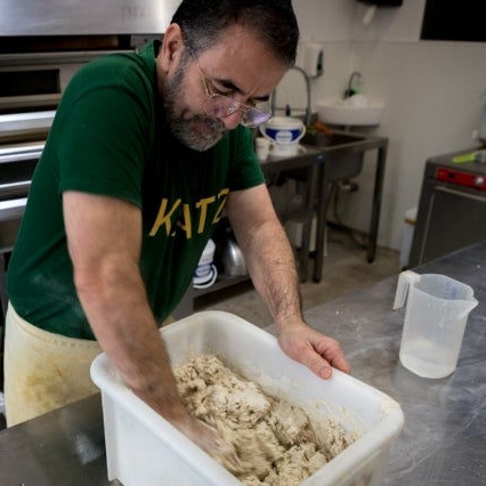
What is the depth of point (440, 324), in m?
1.107
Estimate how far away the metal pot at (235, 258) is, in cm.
306.2
